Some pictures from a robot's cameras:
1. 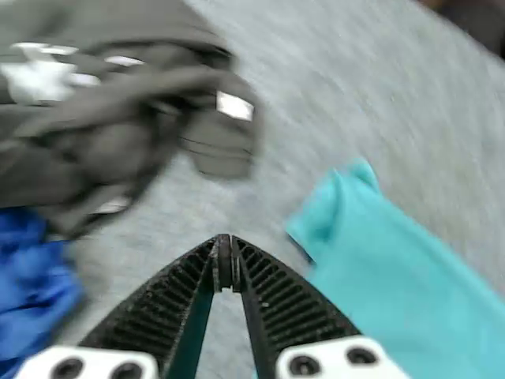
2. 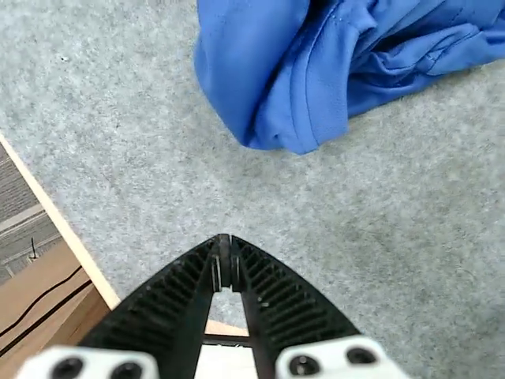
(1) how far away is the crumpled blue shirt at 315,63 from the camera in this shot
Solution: I'd say 15.4cm.
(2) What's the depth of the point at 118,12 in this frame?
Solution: The depth is 20.7cm.
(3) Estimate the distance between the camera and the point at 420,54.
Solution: That's 18.9cm.
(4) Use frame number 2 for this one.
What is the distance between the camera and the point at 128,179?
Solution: Its depth is about 23.3cm.
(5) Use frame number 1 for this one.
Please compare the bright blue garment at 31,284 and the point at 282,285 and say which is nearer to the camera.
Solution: The point at 282,285 is closest.
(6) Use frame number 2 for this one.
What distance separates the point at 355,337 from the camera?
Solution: 8.0cm from the camera.
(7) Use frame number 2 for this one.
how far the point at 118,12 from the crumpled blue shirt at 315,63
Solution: The distance is about 12.5cm.
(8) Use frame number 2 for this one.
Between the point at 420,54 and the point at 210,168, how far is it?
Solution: approx 13.4cm
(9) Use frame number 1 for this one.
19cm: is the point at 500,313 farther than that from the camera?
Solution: yes
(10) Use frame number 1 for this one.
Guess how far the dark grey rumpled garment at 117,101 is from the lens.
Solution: About 20.6cm.
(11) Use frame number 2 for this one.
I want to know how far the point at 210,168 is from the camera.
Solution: The point at 210,168 sits about 23.0cm away.
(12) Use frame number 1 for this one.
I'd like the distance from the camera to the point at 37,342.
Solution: That's 20.1cm.
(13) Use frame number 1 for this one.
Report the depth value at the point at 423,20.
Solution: Approximately 27.1cm.
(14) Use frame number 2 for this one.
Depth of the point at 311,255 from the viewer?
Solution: The point at 311,255 sits about 24.4cm away.
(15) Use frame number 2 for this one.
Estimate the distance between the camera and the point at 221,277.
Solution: Depth: 12.3cm.
